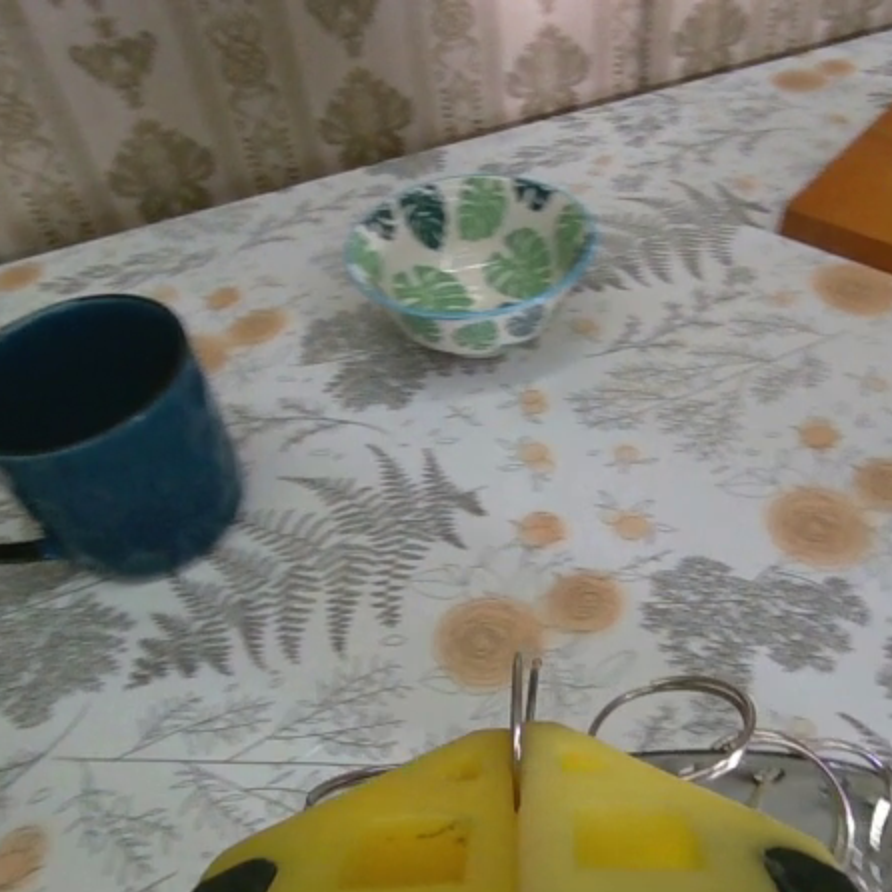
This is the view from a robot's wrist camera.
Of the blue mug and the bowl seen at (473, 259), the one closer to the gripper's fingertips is the blue mug.
